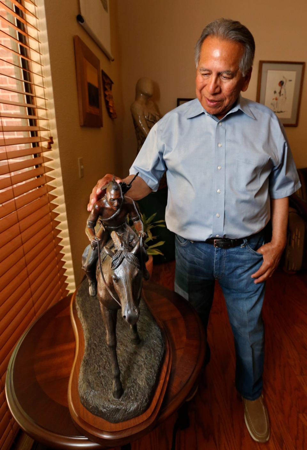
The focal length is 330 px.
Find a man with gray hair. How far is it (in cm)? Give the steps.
Position in the image: (223, 198)
Edges: (208, 25), (258, 441)
Size in pixels = √((258 - 208)² + (441 - 25)²) = 419 px
Physical size ≈ 153.5 cm
Depth = focal length · physical size / size in pixels = 330 · 153.5 / 419 = 120.9 cm
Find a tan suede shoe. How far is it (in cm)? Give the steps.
Position in the image: (257, 419)
Edges: (252, 400), (262, 442)
Size in pixels = √((262 - 252)² + (442 - 400)²) = 43 px
Physical size ≈ 18.7 cm
Depth = focal length · physical size / size in pixels = 330 · 18.7 / 43 = 143.5 cm
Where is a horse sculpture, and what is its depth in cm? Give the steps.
Position in the image: (119, 296)
Edges: (116, 397), (127, 231)
Size in pixels = √((127 - 116)² + (397 - 231)²) = 166 px
Physical size ≈ 38.6 cm
Depth = focal length · physical size / size in pixels = 330 · 38.6 / 166 = 76.7 cm
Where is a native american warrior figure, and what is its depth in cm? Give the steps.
Position in the image: (108, 224)
Edges: (91, 295), (124, 183)
Size in pixels = √((124 - 91)² + (295 - 183)²) = 117 px
Physical size ≈ 30.3 cm
Depth = focal length · physical size / size in pixels = 330 · 30.3 / 117 = 85.5 cm
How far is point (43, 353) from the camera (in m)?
0.968
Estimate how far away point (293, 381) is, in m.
1.667
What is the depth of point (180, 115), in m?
1.217
